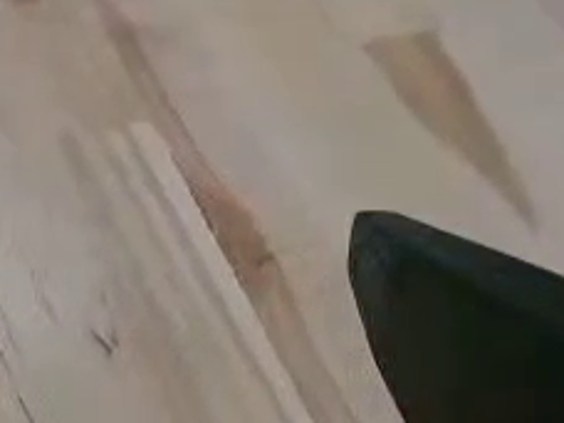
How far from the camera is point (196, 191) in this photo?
314 millimetres

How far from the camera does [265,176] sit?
32.3 cm

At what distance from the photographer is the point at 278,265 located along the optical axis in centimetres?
30.4

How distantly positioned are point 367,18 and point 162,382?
0.627 ft

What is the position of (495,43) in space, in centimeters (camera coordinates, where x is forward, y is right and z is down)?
(38.2, 9.2, -7.6)

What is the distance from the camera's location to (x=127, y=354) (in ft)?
0.911

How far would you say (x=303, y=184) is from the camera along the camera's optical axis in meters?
0.324

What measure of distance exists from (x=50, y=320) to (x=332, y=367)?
0.321 feet

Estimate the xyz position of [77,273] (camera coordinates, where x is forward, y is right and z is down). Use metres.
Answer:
(0.288, -0.074, 0.023)

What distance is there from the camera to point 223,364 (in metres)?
0.283

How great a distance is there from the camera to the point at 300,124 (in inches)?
13.29

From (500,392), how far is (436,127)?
274 mm

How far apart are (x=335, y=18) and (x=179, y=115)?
0.297 ft

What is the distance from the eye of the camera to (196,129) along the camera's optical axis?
32.7 cm

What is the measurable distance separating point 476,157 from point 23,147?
7.20 inches

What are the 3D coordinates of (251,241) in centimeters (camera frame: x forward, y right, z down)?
(30.8, -1.3, 1.1)

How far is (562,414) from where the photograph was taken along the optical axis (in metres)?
0.077

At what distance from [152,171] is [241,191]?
0.035 m
